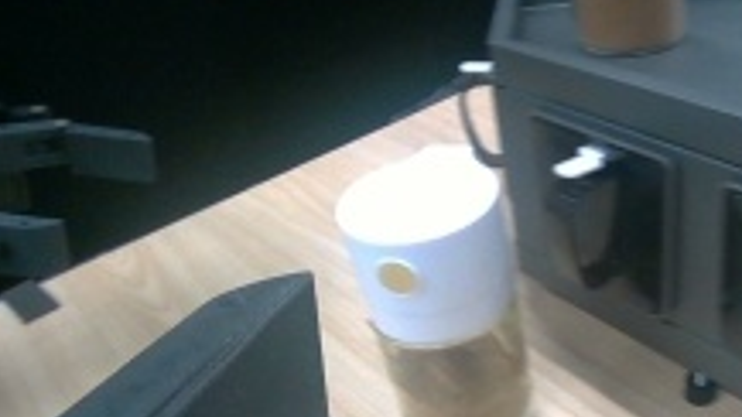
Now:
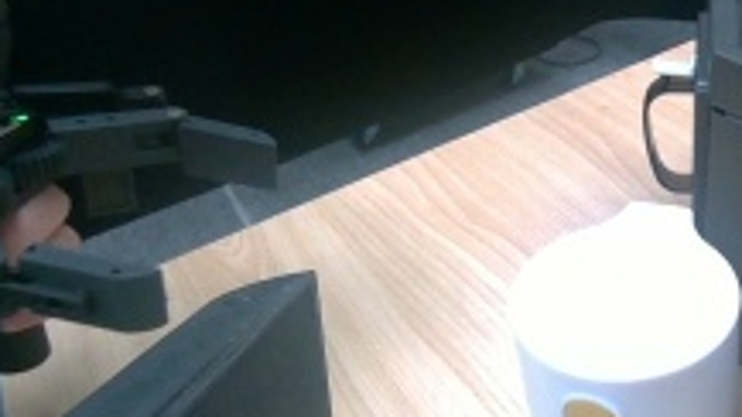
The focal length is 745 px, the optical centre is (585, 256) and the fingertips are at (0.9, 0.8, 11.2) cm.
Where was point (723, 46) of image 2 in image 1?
[498, 37]
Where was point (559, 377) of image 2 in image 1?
[370, 248]
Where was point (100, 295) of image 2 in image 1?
[13, 243]
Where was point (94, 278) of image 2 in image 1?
[6, 230]
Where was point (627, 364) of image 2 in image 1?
[424, 231]
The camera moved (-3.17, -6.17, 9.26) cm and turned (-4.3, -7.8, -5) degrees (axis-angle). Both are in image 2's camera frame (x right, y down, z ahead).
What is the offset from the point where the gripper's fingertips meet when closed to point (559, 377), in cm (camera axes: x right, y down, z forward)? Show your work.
Match in image 1: (370, 248)
Lens distortion: small
Corrected for the turn = (370, 248) rotated by (4.3, 7.8, 5) degrees = (479, 179)
Disparity in y = 179 - 377 = -198 px
Pixels from centre = 179 - 256 = -77 px
Depth = (focal length * move down - pixels from centre * move ahead) / disparity = (745 * (-6.17) - (-77) * 9.26) / (-198) = (-4596.65 - (-713.02)) / (-198) = -3883.63 / (-198) = 19.6 cm
Right of the camera = (x - centre x) * depth / focal length = (559 - 585) * 19.6 / 745 = -0.7 cm
Down from the camera = (y - centre y) * depth / focal length = (377 - 256) * 19.6 / 745 = 3.2 cm
From the fingertips = (right, down, depth) - fingertips = (-0.7, 3.2, 19.6) - (0.9, 0.8, 11.2) = (-1.6, 2.4, 8.4) cm
If I closed now, would that point be between the fingertips? no
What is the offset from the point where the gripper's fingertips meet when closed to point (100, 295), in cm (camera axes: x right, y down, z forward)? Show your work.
Match in image 1: (13, 243)
Lens distortion: small
Corrected for the turn = (13, 243) rotated by (4.3, 7.8, 5) degrees = (162, 149)
Disparity in y = 149 - 295 = -146 px
Pixels from centre = 149 - 256 = -107 px
Depth = (focal length * move down - pixels from centre * move ahead) / disparity = (745 * (-6.17) - (-107) * 9.26) / (-146) = (-4596.65 - (-990.82)) / (-146) = -3605.83 / (-146) = 24.7 cm
Right of the camera = (x - centre x) * depth / focal length = (100 - 585) * 24.7 / 745 = -16.1 cm
Down from the camera = (y - centre y) * depth / focal length = (295 - 256) * 24.7 / 745 = 1.3 cm
From the fingertips = (right, down, depth) - fingertips = (-16.1, 1.3, 24.7) - (0.9, 0.8, 11.2) = (-17.0, 0.5, 13.5) cm
If I closed now, would that point be between the fingertips? no
